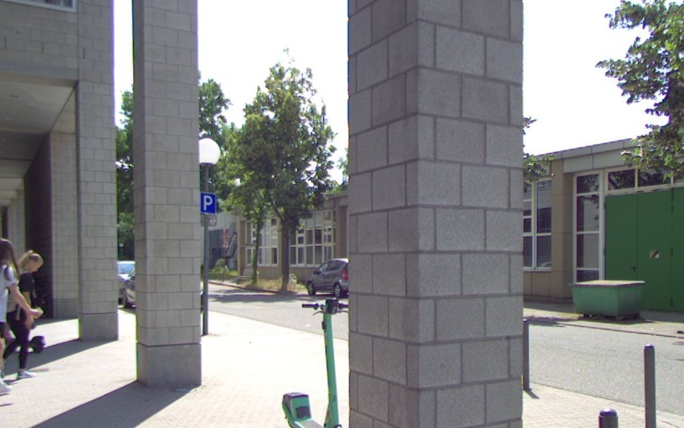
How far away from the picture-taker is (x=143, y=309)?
25.5 ft

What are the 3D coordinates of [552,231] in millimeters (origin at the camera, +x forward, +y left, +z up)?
(22596, -7231, -598)

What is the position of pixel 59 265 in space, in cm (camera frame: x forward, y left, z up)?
(1730, 736, -129)

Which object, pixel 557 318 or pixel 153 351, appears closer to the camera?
pixel 153 351

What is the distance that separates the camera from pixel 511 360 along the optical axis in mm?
10467

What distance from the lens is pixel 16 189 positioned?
31.6 metres

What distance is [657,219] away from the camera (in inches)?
759

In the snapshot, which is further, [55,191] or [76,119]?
[55,191]

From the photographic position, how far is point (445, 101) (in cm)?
308

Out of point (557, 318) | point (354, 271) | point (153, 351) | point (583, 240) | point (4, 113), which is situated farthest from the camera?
point (583, 240)

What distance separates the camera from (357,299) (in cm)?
343

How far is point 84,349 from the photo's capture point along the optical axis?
11099 millimetres

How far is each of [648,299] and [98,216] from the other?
15498 millimetres

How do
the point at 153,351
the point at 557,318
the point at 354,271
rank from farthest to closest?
1. the point at 557,318
2. the point at 153,351
3. the point at 354,271

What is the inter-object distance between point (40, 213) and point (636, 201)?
17.9 m

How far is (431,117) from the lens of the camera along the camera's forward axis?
302cm

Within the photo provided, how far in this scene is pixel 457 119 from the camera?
3099mm

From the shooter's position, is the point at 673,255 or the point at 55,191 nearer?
the point at 55,191

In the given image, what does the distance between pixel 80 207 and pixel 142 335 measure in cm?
544

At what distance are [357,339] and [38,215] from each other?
19499 mm

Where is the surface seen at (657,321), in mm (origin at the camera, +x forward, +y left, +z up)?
(15679, -7610, -2489)

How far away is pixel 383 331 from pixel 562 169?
2007 centimetres

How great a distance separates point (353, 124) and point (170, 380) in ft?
17.2
